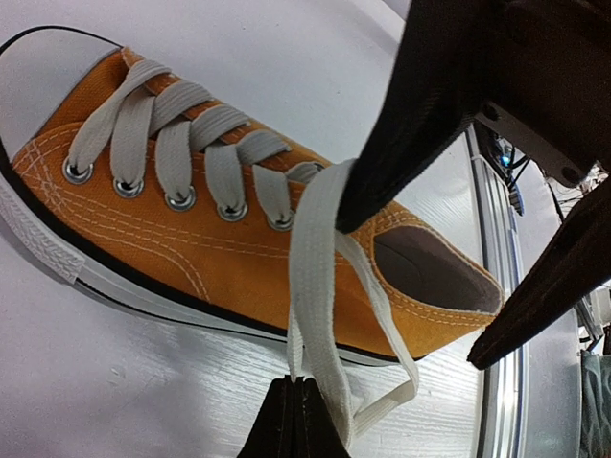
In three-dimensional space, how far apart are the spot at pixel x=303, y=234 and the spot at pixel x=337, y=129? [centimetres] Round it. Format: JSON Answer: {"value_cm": 16}
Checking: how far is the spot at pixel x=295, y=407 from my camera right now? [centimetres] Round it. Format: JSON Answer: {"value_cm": 7}
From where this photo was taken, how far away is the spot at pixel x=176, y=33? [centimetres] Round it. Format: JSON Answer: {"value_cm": 17}
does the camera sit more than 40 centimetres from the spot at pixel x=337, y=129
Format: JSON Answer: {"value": false}
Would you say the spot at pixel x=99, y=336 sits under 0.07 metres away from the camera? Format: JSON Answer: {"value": false}
